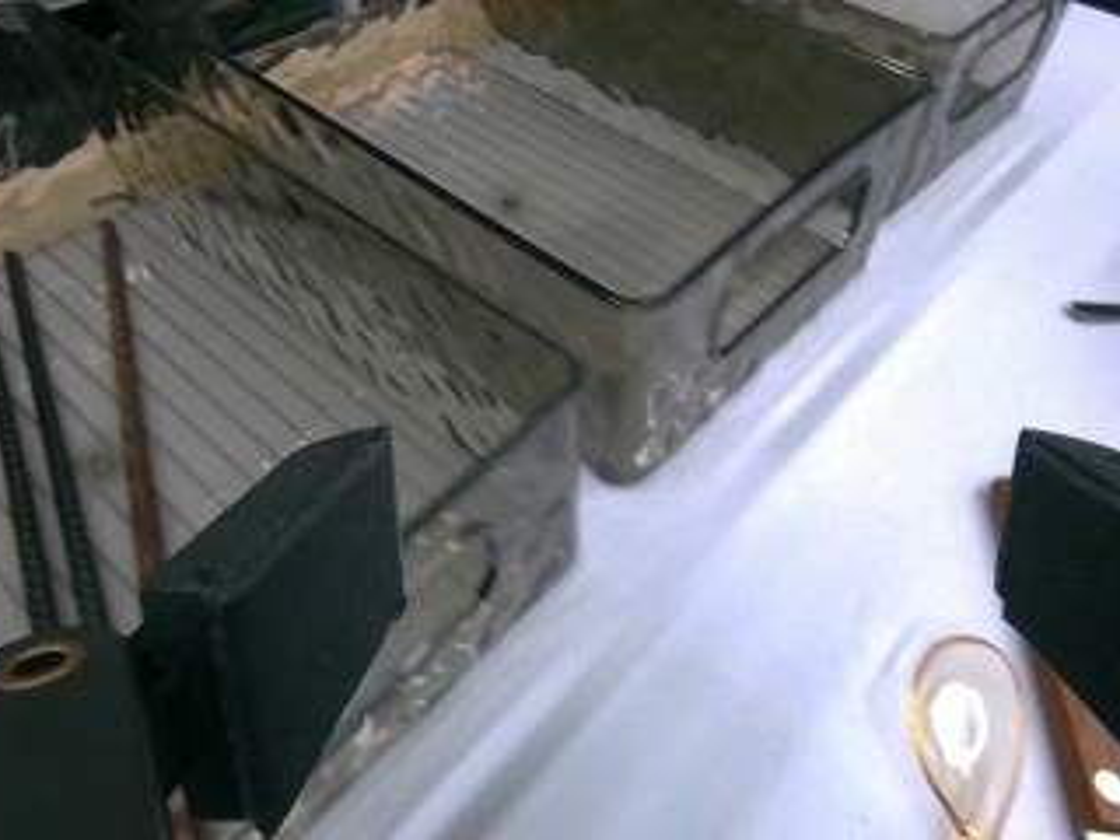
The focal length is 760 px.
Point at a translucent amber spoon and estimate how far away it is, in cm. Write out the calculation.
Location: (964, 708)
Edge pixels: (911, 738), (1023, 738)
Size in pixels = 1023 - 911 = 112 px
Physical size: about 2.9 cm
Distance from the camera = focal length * physical size / size in pixels = 760 * 2.9 / 112 = 19.7 cm
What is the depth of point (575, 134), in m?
0.349
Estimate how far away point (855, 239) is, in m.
0.271
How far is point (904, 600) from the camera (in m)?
0.216
